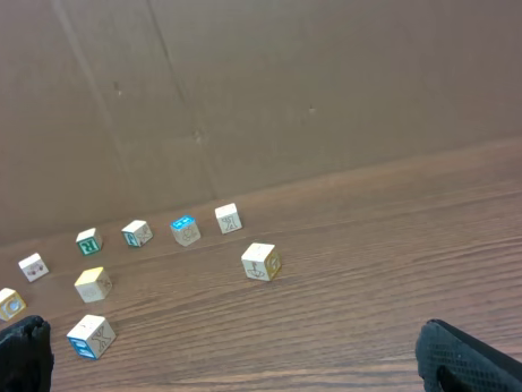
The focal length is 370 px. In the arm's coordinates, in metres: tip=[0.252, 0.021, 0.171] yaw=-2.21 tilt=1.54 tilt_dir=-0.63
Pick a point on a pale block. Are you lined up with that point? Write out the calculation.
Pale block: pixel (91, 338)
Spot straight below the gripper: below the image
Error right in the image ~ -0.208 m
Error up in the image ~ 0.199 m
Image right, in the arm's axes = (cos(yaw), sin(yaw)) = (cos(-2.21), sin(-2.21)) = (-0.597, -0.803)
Image up, in the arm's axes = (-sin(yaw), cos(yaw)) = (0.803, -0.597)
Move = error right * image right + error up * image up = -0.208 * (-0.597, -0.803) + 0.199 * (0.803, -0.597) = (0.284, 0.048) m
Target = tip + move = (0.252, 0.021) + (0.284, 0.048) = (0.536, 0.069) m
Distance to move = sqrt(0.284**2 + 0.048**2) = 0.288 m
Lined up (within 0.02 m)? 0.288 >= 0.02, so no
